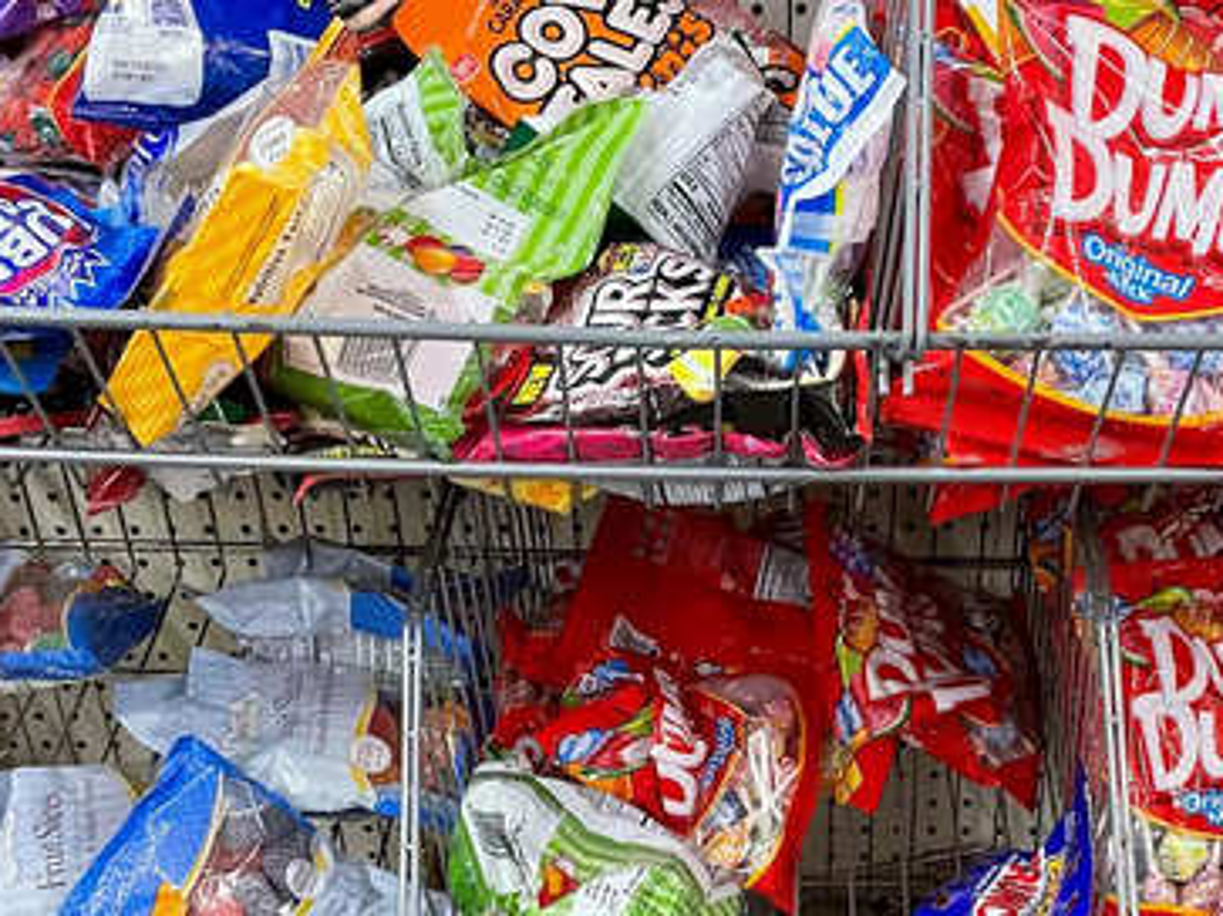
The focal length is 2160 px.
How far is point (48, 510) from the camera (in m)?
1.610
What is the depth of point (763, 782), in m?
1.366
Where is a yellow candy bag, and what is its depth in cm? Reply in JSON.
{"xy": [254, 240], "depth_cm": 102.7}
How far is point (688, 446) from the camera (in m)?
1.091
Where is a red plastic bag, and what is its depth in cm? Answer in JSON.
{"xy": [1126, 200], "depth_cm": 107.2}
